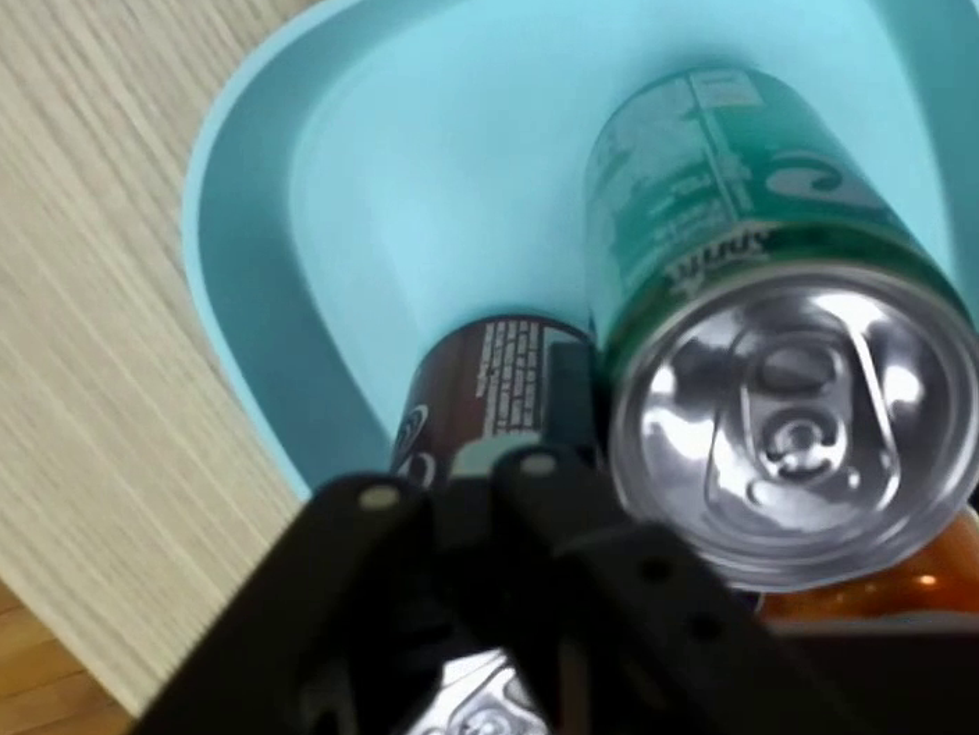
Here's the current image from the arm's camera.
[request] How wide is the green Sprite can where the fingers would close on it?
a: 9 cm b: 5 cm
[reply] b: 5 cm
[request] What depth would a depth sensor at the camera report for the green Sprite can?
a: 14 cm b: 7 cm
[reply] a: 14 cm
